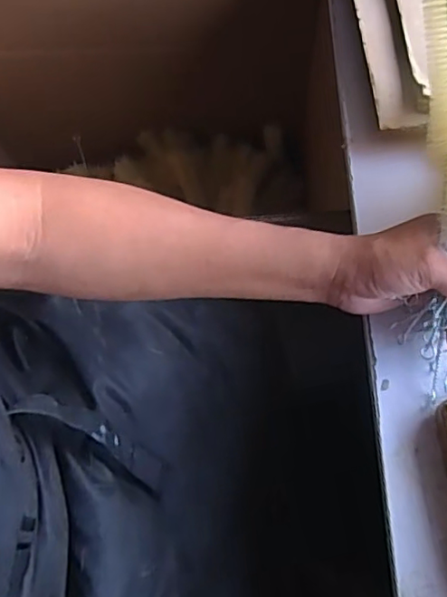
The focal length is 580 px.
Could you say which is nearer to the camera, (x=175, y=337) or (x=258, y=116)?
(x=175, y=337)

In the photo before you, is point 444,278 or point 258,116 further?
point 258,116

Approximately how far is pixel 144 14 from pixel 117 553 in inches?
27.28

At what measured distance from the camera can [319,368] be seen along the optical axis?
0.69 m

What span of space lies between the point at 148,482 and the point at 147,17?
643 millimetres

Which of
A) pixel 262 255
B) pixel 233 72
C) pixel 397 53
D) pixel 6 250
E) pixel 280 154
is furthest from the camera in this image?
pixel 280 154

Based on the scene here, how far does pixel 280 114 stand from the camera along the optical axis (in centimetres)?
99.5

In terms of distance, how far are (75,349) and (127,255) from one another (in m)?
0.13

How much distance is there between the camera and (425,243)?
409mm

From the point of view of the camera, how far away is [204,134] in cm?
107.0

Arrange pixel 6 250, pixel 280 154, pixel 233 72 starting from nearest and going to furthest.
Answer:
pixel 6 250, pixel 233 72, pixel 280 154

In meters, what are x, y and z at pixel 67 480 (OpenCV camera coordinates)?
(-0.109, 0.125, 0.486)

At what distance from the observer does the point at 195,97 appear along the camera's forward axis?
0.98 m

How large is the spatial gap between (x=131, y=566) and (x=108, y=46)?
2.348 feet

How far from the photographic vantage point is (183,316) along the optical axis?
22.36 inches

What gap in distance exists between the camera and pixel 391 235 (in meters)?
0.43

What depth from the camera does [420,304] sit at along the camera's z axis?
45.6 centimetres

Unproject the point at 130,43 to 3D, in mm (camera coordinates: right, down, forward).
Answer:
(-148, -405, 881)

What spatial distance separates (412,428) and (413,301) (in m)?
0.09

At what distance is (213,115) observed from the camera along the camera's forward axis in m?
1.02

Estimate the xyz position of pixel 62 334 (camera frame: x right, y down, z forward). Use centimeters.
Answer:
(-12.9, 2.3, 52.0)

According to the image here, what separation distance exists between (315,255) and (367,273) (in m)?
0.04

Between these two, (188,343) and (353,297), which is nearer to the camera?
(353,297)
